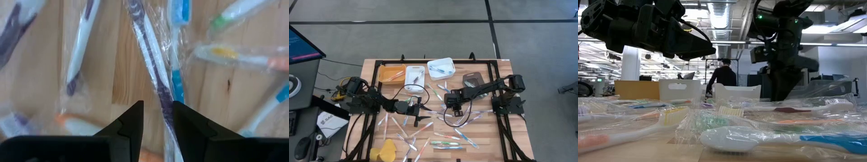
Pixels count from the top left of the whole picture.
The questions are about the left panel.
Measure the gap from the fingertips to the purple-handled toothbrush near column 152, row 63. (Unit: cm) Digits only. 3.6
